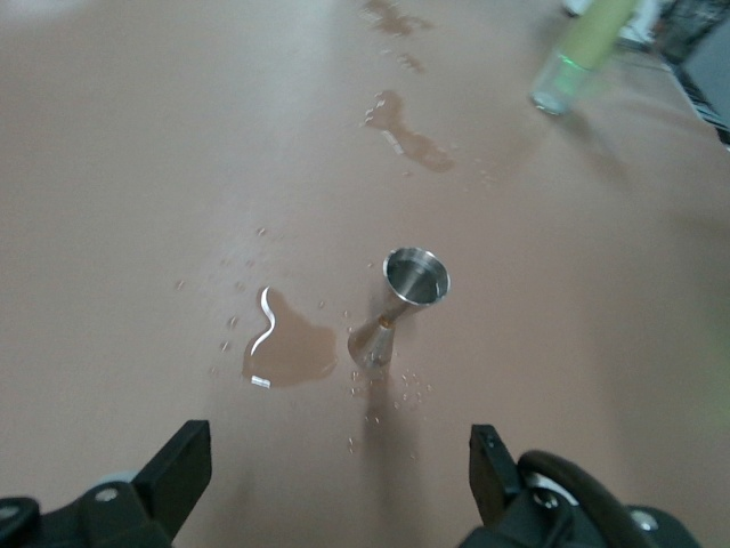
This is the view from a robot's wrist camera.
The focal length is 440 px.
Which way, and how far, should the hand shift sideways to be centered on the steel jigger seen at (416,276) in mm? Tell me briefly.
Best guess: 44 millimetres to the right.
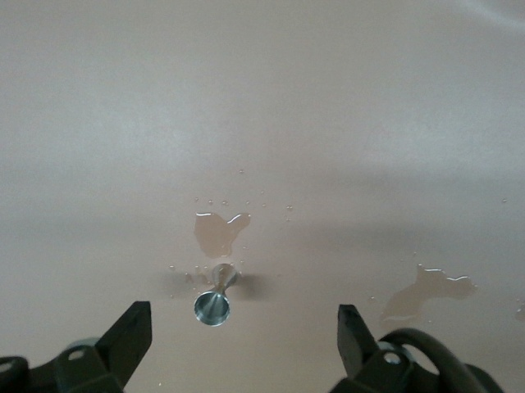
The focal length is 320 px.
Which way, and how far, should the hand shift sideways to be centered on the steel cone jigger in mm? Tell me briefly.
Best guess: 57 millimetres to the left.
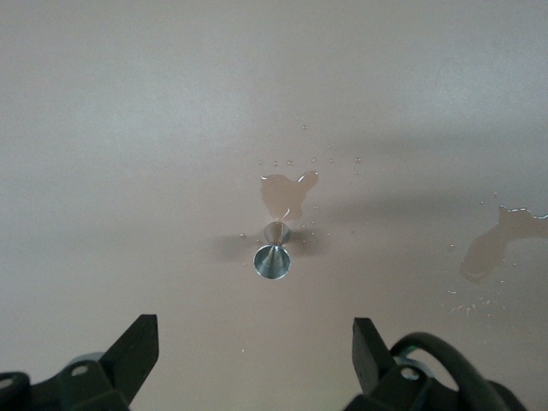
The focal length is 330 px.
Which way, and how far, should the hand shift sideways to be centered on the jigger in mm? Tell me briefly.
Best guess: 5 millimetres to the right.
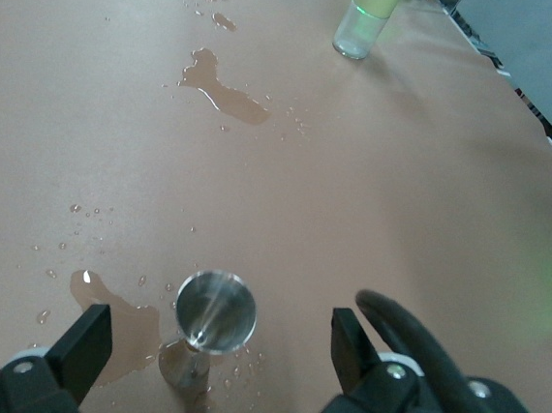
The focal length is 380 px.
Which way, and how far, should the hand shift sideways to be centered on the jigger in mm? Tell me briefly.
Best guess: 8 millimetres to the left.
